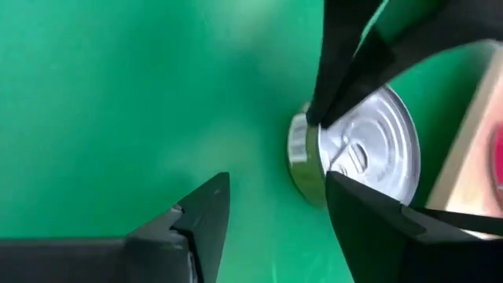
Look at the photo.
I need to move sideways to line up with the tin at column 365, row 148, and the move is 59 mm to the right.
